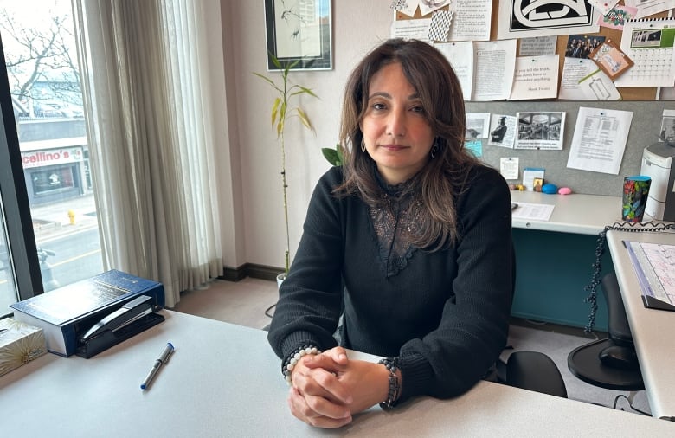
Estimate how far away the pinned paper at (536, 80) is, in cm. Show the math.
Edge pixels: (514, 77), (559, 77)
Physical size: about 21.4 cm
Apparent size = 559 - 514 = 45 px
Focal length: about 480 px
Distance = focal length * physical size / apparent size = 480 * 21.4 / 45 = 228.3 cm
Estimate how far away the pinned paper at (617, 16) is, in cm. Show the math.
Edge pixels: (601, 16), (634, 16)
Physical size: about 14.3 cm
Apparent size = 634 - 601 = 33 px
Distance = focal length * physical size / apparent size = 480 * 14.3 / 33 = 208.0 cm
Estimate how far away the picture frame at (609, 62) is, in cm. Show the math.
Edge pixels: (598, 46), (624, 73)
Physical size: about 16.6 cm
Apparent size = sqrt((624 - 598)^2 + (73 - 46)^2) = 37 px
Distance = focal length * physical size / apparent size = 480 * 16.6 / 37 = 215.4 cm
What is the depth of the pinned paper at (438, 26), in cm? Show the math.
Edge pixels: (443, 9), (436, 41)
Physical size: about 16.5 cm
Apparent size = sqrt((443 - 436)^2 + (41 - 9)^2) = 33 px
Distance = focal length * physical size / apparent size = 480 * 16.5 / 33 = 240.0 cm
